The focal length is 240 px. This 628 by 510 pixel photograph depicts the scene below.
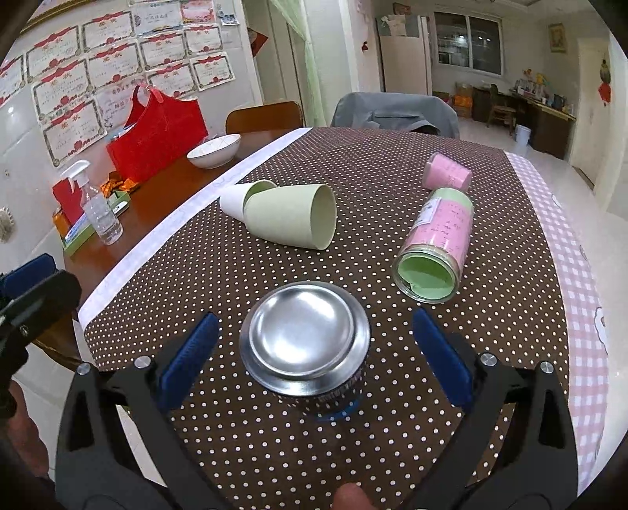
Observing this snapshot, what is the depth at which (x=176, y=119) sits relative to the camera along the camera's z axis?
0.75 m

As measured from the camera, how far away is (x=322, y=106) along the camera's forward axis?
6.935 feet

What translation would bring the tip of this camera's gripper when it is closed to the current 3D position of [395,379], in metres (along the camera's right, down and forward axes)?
(0.067, 0.078, 0.045)

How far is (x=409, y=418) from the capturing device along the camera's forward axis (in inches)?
5.69

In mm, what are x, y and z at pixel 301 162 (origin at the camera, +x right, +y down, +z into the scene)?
(-30, -181, 523)

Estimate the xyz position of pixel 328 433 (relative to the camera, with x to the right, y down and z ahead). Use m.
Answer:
(0.011, 0.148, 0.147)

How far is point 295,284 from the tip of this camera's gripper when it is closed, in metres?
0.02

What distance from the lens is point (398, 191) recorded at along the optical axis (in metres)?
0.39

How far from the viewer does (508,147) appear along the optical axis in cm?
223.8

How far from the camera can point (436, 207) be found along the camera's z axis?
23.5 cm

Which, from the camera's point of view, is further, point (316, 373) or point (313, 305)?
point (313, 305)

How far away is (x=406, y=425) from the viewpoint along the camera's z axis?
0.14 meters

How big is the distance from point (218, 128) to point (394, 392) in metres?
1.44

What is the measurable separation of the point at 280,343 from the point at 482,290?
0.23 metres

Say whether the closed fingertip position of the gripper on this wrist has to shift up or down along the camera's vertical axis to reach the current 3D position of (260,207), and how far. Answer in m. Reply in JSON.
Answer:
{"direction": "up", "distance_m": 0.080}

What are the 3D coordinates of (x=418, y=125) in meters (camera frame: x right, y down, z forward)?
(0.377, -0.426, 0.746)

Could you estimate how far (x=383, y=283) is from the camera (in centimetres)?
25.1

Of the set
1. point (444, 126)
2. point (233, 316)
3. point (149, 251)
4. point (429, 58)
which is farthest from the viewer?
point (429, 58)

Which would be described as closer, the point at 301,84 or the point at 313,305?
the point at 313,305

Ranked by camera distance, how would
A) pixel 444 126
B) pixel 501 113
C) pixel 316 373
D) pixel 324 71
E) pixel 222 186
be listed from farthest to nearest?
pixel 501 113 → pixel 324 71 → pixel 444 126 → pixel 222 186 → pixel 316 373

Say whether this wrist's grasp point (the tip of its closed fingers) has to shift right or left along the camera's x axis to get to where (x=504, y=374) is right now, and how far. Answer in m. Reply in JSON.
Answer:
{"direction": "right", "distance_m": 0.061}

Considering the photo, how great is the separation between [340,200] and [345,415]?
0.31 meters

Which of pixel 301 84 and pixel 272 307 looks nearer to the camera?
pixel 272 307

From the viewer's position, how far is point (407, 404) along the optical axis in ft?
0.51

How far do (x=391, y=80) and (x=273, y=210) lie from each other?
3780 millimetres

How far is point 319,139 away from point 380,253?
47.3 centimetres

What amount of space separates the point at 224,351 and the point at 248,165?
46.7 centimetres
